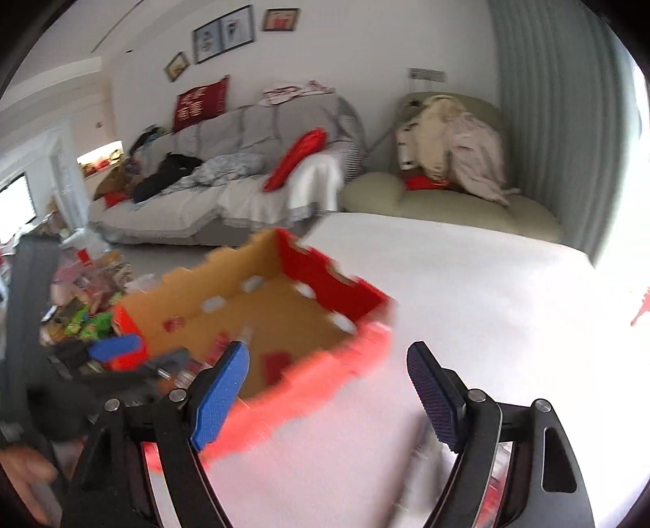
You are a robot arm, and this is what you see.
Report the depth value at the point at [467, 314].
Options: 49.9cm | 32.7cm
32.7cm
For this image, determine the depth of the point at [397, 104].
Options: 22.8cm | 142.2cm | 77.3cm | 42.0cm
142.2cm
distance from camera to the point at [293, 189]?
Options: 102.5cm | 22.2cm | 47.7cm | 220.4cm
102.5cm
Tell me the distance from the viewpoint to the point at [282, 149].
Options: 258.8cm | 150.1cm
150.1cm
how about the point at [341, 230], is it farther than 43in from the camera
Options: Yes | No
No
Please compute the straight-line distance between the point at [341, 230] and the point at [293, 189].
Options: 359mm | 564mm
564mm
